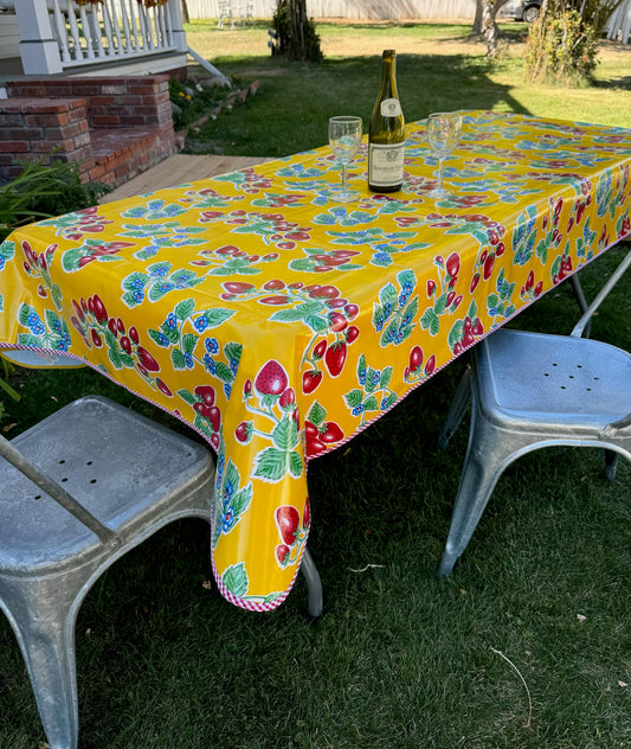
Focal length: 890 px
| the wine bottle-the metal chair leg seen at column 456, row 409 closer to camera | The wine bottle |
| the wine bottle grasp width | 0.07 meters |
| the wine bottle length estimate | 0.29 meters |
